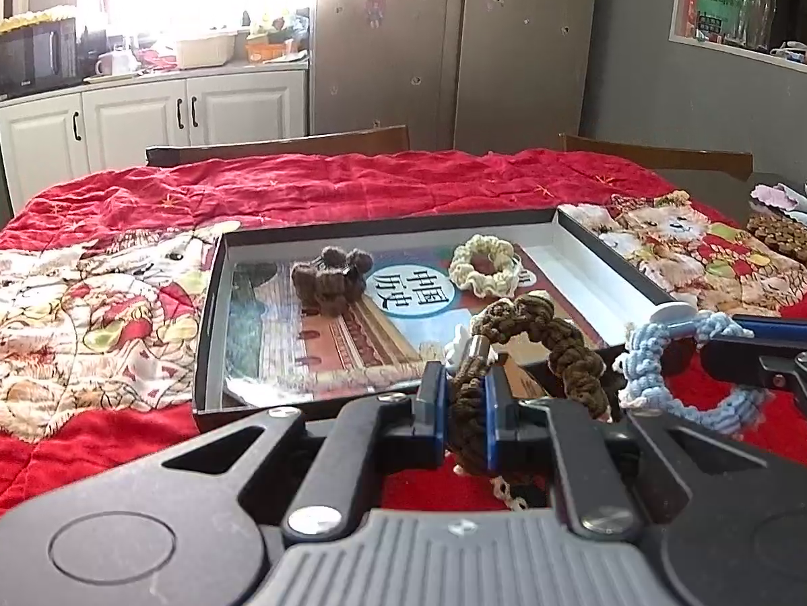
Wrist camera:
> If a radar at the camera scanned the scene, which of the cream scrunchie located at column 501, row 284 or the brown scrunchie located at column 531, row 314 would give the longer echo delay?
The cream scrunchie
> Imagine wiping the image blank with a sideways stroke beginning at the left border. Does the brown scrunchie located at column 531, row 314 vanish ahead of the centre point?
No
